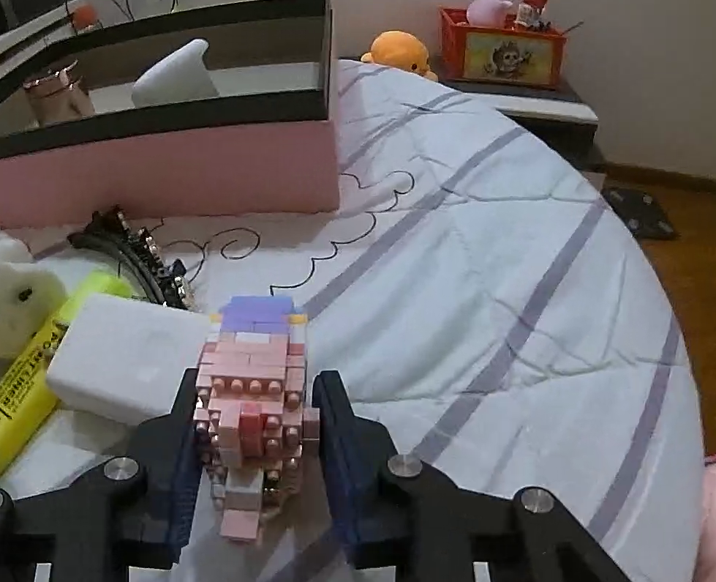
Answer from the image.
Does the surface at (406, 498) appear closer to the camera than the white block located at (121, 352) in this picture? Yes
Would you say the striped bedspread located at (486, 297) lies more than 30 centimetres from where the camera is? No
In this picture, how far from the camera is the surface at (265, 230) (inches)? 7.8
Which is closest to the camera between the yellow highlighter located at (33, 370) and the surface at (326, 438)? surface at (326, 438)
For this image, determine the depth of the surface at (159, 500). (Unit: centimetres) 6.9
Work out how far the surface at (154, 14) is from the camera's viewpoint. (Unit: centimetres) 110.3
